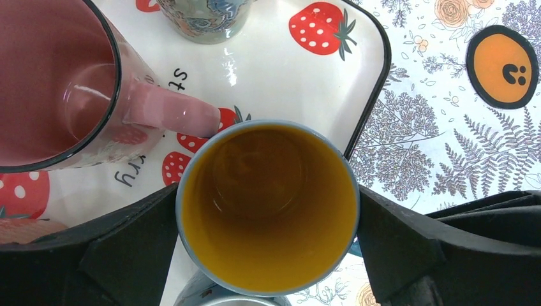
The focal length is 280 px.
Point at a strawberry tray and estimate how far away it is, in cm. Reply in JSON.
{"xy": [373, 76], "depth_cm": 25.4}
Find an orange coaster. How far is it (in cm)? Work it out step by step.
Pixel: (501, 67)
Edges: (502, 25), (502, 108)
Size in the image = 108 - 25 = 83 px
True size ~ 8.7 cm
Depth = focal length * true size / size in the image = 280 * 8.7 / 83 = 29.3 cm
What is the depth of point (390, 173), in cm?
26.6
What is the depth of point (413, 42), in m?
0.271
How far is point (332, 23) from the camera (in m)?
0.251
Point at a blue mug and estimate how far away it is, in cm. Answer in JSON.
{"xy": [268, 204], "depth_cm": 20.9}
